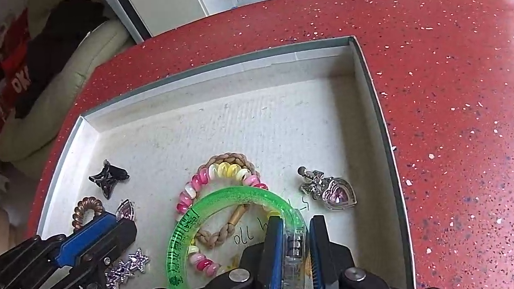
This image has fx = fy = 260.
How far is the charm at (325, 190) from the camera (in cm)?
14.2
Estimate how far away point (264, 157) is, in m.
0.169
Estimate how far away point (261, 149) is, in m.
0.173
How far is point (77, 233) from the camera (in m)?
0.126
